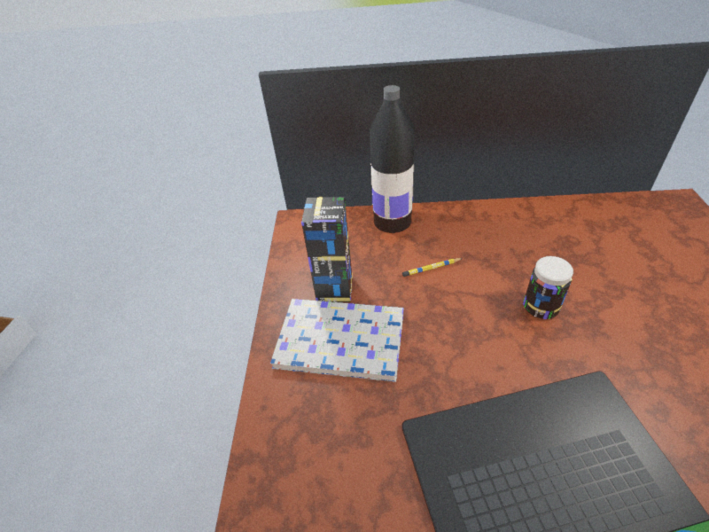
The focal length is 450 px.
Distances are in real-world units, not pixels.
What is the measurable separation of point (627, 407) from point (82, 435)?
150.1cm

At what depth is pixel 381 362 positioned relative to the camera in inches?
29.87

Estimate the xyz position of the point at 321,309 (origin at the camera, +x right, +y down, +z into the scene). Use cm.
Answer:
(-6.2, 8.2, 84.9)

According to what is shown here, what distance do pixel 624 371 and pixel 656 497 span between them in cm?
20.0

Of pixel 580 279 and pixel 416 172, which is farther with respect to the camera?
pixel 416 172

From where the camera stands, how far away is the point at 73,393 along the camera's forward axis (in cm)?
153.4

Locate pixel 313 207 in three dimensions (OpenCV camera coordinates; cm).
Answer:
(-7.0, -9.9, 76.9)

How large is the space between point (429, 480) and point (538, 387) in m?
0.232

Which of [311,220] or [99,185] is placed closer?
[311,220]

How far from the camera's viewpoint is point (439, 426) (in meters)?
0.677

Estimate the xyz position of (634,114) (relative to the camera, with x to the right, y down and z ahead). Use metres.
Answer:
(0.675, -0.364, 1.087)

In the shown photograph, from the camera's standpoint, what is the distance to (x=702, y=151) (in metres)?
2.320

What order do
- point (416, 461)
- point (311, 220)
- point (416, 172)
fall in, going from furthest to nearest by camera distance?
point (416, 172), point (311, 220), point (416, 461)

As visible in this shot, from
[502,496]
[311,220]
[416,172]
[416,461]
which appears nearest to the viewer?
[502,496]

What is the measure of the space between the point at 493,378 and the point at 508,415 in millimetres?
73

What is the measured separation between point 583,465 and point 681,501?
0.384 ft

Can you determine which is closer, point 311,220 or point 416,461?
point 416,461

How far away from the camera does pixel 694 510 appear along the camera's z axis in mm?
577

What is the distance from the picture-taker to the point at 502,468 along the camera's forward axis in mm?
627

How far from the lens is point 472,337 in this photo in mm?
803

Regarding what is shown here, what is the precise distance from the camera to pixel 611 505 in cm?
58.6

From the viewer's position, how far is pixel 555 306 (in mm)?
790

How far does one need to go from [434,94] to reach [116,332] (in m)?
1.429
